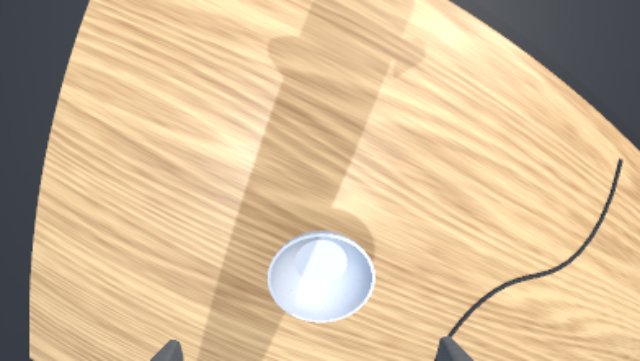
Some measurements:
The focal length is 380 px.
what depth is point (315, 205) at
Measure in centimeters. 37.5
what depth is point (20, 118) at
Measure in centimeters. 97.8
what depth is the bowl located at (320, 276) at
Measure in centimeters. 39.7
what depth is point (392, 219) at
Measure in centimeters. 38.1
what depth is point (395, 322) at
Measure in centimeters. 42.5
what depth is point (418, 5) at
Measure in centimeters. 31.4
